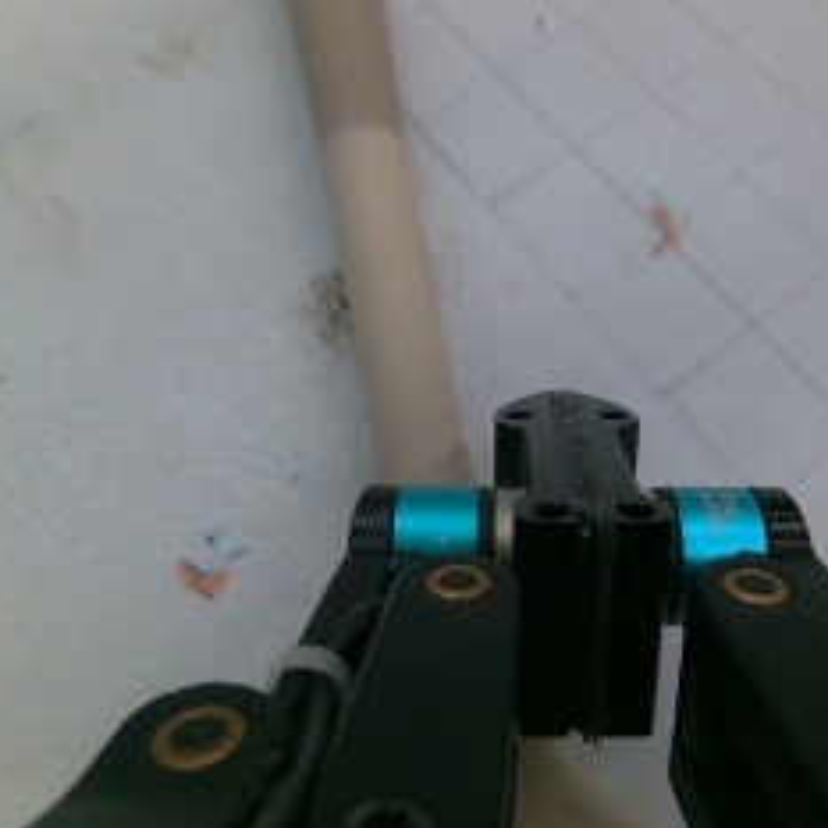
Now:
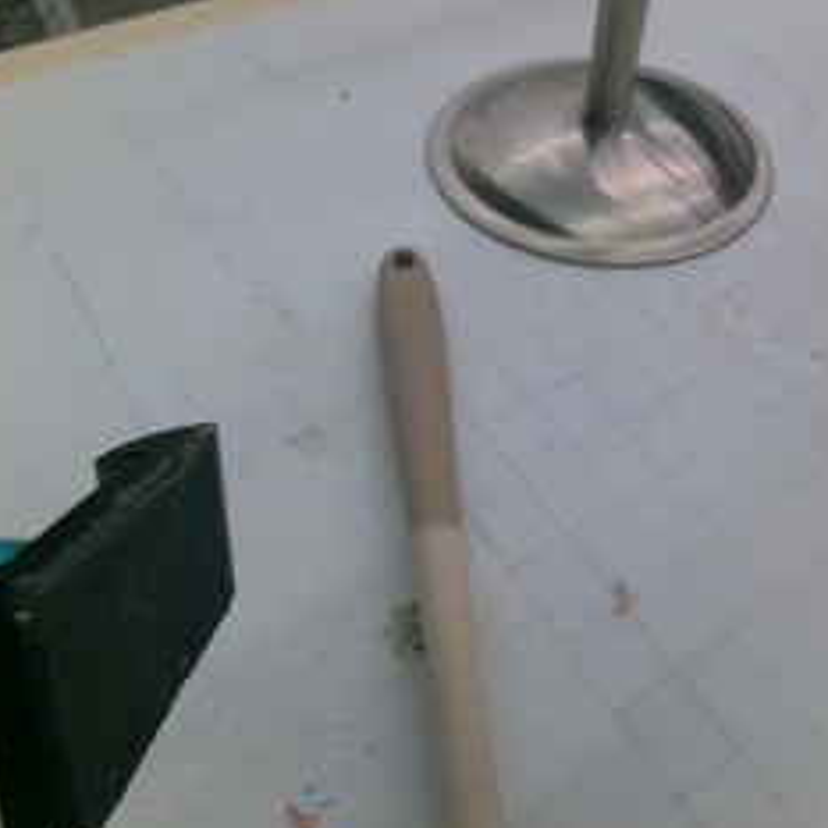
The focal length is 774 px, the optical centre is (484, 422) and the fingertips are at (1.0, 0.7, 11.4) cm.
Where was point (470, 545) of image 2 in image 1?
[425, 174]
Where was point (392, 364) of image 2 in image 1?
out of view
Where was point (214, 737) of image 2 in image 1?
[70, 479]
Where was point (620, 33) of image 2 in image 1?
out of view
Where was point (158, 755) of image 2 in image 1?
out of view
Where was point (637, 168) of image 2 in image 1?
out of view
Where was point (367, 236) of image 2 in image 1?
out of view
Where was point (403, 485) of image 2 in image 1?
[311, 93]
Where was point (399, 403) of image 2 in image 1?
out of view
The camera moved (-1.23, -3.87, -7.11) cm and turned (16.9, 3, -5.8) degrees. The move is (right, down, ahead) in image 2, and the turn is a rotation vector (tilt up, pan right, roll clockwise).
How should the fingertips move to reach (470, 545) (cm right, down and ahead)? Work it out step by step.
Match in image 1: (425, 174)
Lens distortion: small
Without the rotation = (425, 174) rotated by (-16.9, -3, 5.8) degrees = (401, 403)
Shift in y = 403 - 545 = -142 px
Pixels from centre = 403 - 422 = -19 px
Depth = (focal length × move down - pixels from centre × move ahead) / shift = (774 × (-3.87) - (-19) × (-7.11)) / (-142) = (-2995.38 - 135.09) / (-142) = -3130.47 / (-142) = 22.0 cm
Right of the camera = (x - centre x) × depth / focal length = (470 - 484) × 22.0 / 774 = -0.4 cm
Down from the camera = (y - centre y) × depth / focal length = (545 - 422) × 22.0 / 774 = 3.5 cm
From the fingertips = (right, down, depth) - fingertips = (-0.4, 3.5, 22.0) - (1.0, 0.7, 11.4) = (-1.4, 2.8, 10.6) cm
Between the fingers? no
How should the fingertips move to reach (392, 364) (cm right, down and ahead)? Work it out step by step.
Match in image 1: out of view, so can't triangulate
Depth ≈ 24.8 cm
Right of the camera = (x - centre x) × depth / focal length = (392 - 484) × 24.8 / 774 = -2.9 cm
Down from the camera = (y - centre y) × depth / focal length = (364 - 422) × 24.8 / 774 = -1.9 cm
From the fingertips = (right, down, depth) - fingertips = (-2.9, -1.9, 24.8) - (1.0, 0.7, 11.4) = (-3.9, -2.6, 13.4) cm
Between the fingers? no
